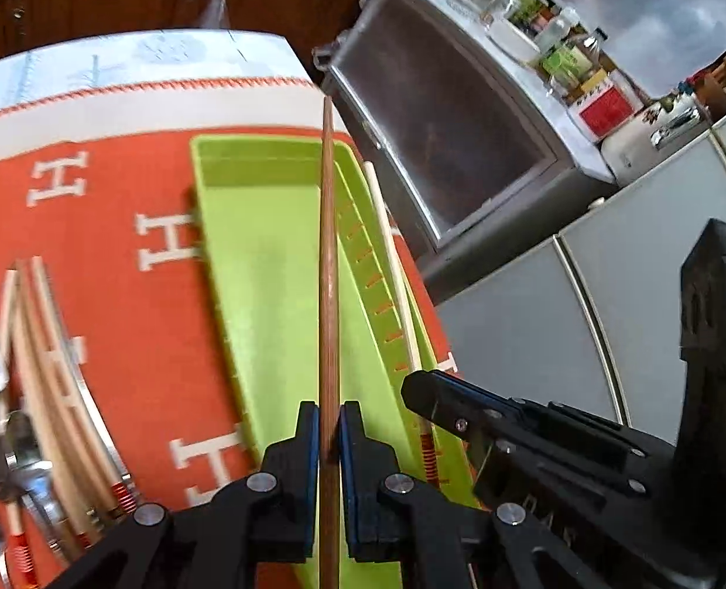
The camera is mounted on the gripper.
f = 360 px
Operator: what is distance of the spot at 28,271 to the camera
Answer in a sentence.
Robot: The spot at 28,271 sits 15.3 cm from the camera.
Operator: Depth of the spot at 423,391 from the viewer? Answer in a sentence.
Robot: The spot at 423,391 appears at a camera distance of 15.6 cm.
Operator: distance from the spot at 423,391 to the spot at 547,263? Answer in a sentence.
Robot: The spot at 423,391 and the spot at 547,263 sit about 49.0 cm from each other.
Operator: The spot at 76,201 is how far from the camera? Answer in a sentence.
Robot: The depth of the spot at 76,201 is 18.6 cm.
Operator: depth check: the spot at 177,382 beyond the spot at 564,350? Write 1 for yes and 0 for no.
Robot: 0
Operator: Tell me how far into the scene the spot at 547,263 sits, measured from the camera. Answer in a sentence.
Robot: Measured from the camera, the spot at 547,263 is 54.5 cm away.
